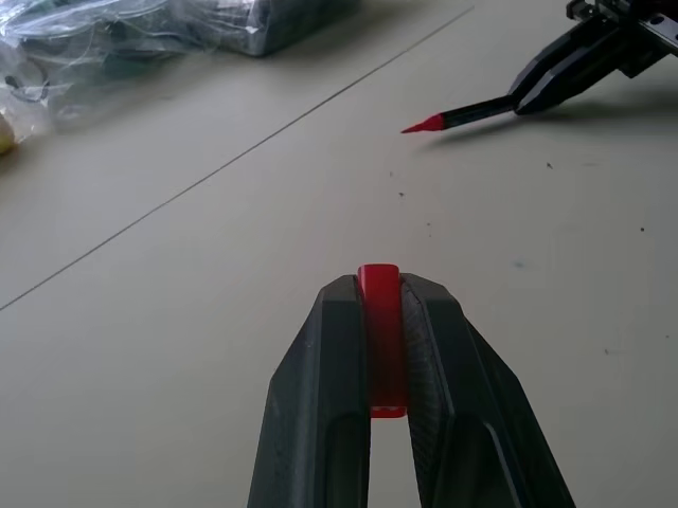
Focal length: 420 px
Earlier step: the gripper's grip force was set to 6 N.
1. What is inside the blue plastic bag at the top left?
The bag is clear, not blue.
2. farther from camera: pixel x=18, y=295 or pixel x=191, y=180?
Pixel x=191, y=180.
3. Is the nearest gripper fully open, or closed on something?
Closed on something.
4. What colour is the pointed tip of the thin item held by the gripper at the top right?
The pointed tip is red.
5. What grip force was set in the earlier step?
The grip force was set to 6 N.
6. How far is pixel x=19, y=160 from me, looking through this camera (millimetres)? A rough figure will do.
Roughly 318 mm.
7. From the camera, how far is the red cap near x=380, y=319 (millimetres)? A rough figure will do.
Roughly 87 mm.
